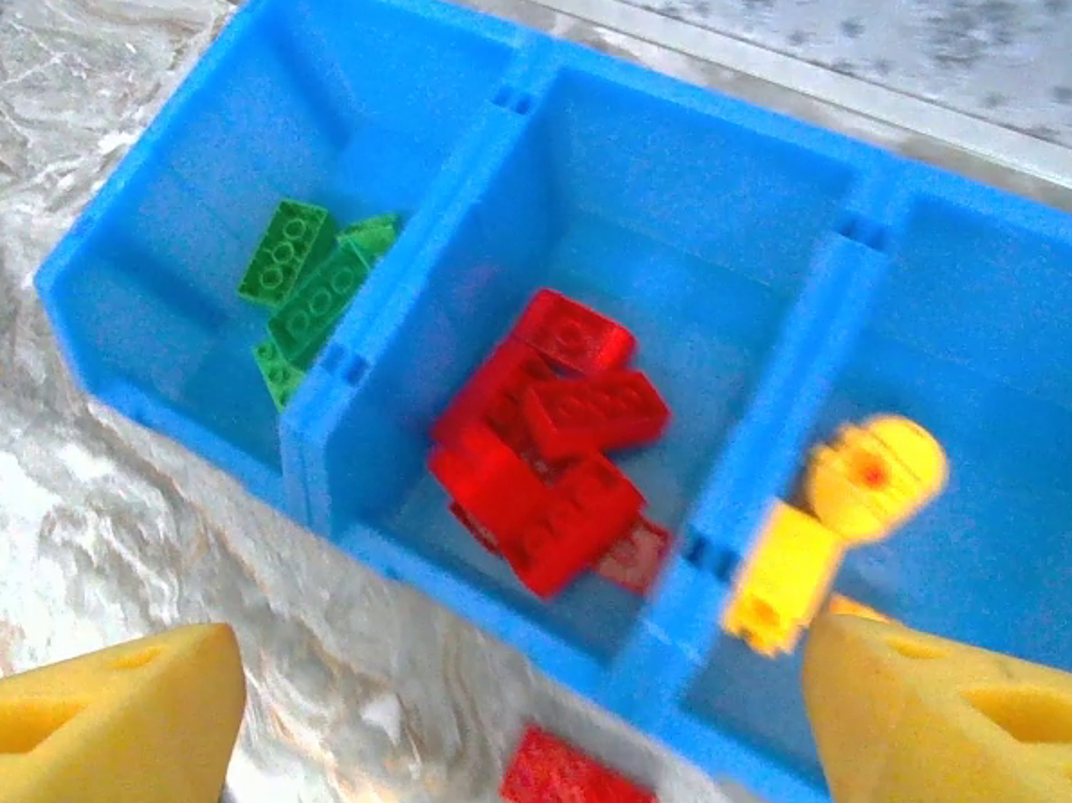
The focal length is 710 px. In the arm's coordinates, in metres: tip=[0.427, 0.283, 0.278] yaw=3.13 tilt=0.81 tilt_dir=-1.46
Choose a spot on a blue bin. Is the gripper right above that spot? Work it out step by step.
Blue bin: pixel (808, 279)
Spot straight below the gripper: (589, 652)
Offset right in the image ≈ 0.091 m
Offset up in the image ≈ 0.128 m
Image right, in the arm's axes = (cos(yaw), sin(yaw)) = (cos(3.13), sin(3.13)) = (-1.000, 0.012)
Image up, in the arm's axes = (-sin(yaw), cos(yaw)) = (-0.012, -1.000)
Move = offset right * image right + offset up * image up = 0.091 * (-1.000, 0.012) + 0.128 * (-0.012, -1.000) = (-0.093, -0.127) m
New position = tip + move = (0.427, 0.283) + (-0.093, -0.127) = (0.334, 0.156) m
Distance to move = sqrt((-0.093)^2 + (-0.127)^2) = 0.157 m
Lined up (within 0.02 m)? 0.157 >= 0.02, so no
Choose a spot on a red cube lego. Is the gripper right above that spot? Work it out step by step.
Red cube lego: pixel (588, 512)
Spot straight below the gripper: (589, 652)
Offset right in the image ≈ 0.002 m
Offset up in the image ≈ 0.058 m
Image right, in the arm's axes = (cos(yaw), sin(yaw)) = (cos(3.13), sin(3.13)) = (-1.000, 0.012)
Image up, in the arm's axes = (-sin(yaw), cos(yaw)) = (-0.012, -1.000)
Move = offset right * image right + offset up * image up = 0.002 * (-1.000, 0.012) + 0.058 * (-0.012, -1.000) = (-0.003, -0.058) m
New position = tip + move = (0.427, 0.283) + (-0.003, -0.058) = (0.424, 0.225) m
Distance to move = sqrt((-0.003)^2 + (-0.058)^2) = 0.058 m
Lined up (within 0.02 m)? 0.058 >= 0.02, so no
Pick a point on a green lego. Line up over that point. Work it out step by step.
Green lego: pixel (299, 242)
Spot straight below the gripper: (589, 652)
Offset right in the image ≈ -0.154 m
Offset up in the image ≈ 0.223 m
Image right, in the arm's axes = (cos(yaw), sin(yaw)) = (cos(3.13), sin(3.13)) = (-1.000, 0.012)
Image up, in the arm's axes = (-sin(yaw), cos(yaw)) = (-0.012, -1.000)
Move = offset right * image right + offset up * image up = -0.154 * (-1.000, 0.012) + 0.223 * (-0.012, -1.000) = (0.151, -0.225) m
New position = tip + move = (0.427, 0.283) + (0.151, -0.225) = (0.578, 0.058) m
Distance to move = sqrt(0.151^2 + (-0.225)^2) = 0.271 m
Lined up already (within 0.02 m)? 0.271 >= 0.02, so no
